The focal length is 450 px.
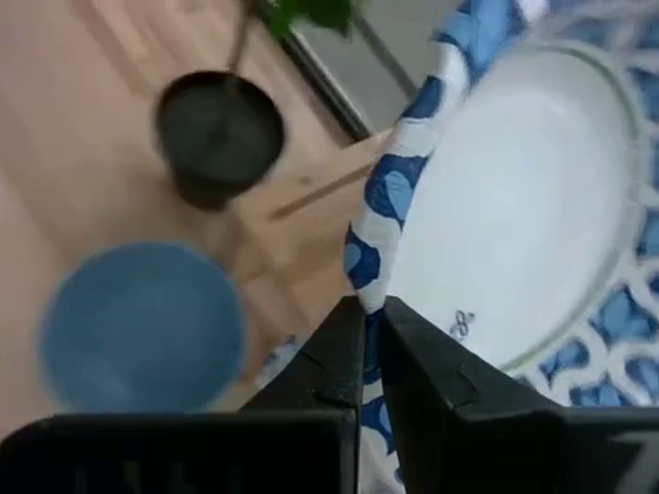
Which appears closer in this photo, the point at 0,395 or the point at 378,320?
the point at 378,320

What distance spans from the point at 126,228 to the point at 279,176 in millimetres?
175

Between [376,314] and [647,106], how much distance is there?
165 millimetres

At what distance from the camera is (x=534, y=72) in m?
0.159

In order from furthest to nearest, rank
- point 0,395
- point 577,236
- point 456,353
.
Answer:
1. point 0,395
2. point 577,236
3. point 456,353

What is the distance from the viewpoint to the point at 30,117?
45.3 cm

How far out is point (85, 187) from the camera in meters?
0.444

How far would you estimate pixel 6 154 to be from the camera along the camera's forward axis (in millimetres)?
431

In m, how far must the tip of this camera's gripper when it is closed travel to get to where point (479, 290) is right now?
0.079

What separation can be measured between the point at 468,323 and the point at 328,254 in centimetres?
15.2

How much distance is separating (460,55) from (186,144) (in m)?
0.341

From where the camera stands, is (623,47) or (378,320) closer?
(378,320)

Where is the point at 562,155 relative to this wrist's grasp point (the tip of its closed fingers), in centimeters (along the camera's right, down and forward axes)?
(8.2, -5.5, 6.9)

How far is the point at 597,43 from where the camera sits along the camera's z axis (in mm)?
164

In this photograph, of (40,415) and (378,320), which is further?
(40,415)

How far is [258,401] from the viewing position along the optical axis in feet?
0.199

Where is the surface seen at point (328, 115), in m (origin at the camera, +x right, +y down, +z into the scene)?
(-0.001, -0.171, 0.583)

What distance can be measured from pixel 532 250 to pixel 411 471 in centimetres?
13.2

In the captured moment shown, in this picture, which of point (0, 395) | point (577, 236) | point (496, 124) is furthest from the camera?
point (0, 395)

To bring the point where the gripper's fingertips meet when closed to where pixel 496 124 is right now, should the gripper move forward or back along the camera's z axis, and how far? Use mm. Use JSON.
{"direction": "forward", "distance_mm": 48}

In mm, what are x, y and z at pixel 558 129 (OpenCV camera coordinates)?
(90, -46, 174)

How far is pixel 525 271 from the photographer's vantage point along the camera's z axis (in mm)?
185

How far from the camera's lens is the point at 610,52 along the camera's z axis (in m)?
0.168

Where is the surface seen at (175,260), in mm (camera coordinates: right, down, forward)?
(-133, 11, 389)

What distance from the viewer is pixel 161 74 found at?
0.522m

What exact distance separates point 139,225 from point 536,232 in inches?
15.00

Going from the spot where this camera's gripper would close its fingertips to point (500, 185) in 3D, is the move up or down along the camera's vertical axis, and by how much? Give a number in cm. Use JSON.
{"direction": "up", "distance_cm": 4.1}
